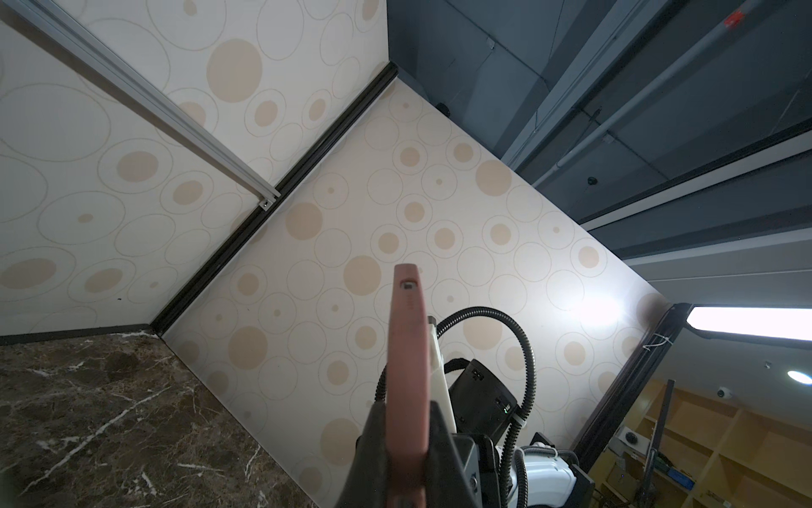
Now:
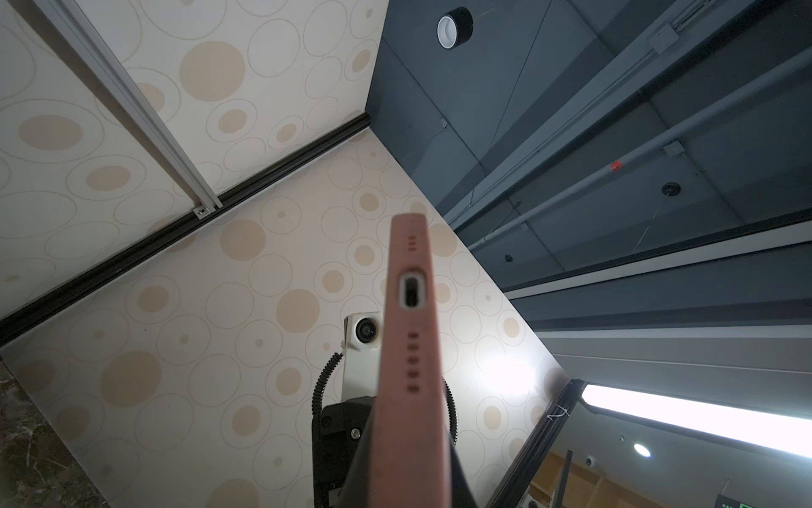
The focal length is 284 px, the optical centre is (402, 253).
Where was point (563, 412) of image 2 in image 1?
[664, 340]
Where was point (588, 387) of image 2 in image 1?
[693, 310]
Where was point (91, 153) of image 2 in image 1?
[169, 176]
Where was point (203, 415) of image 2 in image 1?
[304, 370]
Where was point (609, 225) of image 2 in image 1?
[733, 105]
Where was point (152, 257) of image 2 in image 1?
[239, 251]
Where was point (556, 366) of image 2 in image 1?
[652, 292]
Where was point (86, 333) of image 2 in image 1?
[210, 317]
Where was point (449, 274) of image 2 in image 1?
[507, 213]
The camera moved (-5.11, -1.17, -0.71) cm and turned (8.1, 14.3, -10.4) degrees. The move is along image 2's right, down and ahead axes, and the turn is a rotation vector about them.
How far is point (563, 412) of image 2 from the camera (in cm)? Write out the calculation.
Same point in image 1: (664, 340)
Lens distortion: small, but non-square pixels can throw off triangulation
Estimated depth ≈ 82.8 cm
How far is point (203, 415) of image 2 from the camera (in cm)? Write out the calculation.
Same point in image 1: (304, 370)
Lens distortion: small, but non-square pixels can throw off triangulation
Estimated depth ≈ 62.3 cm
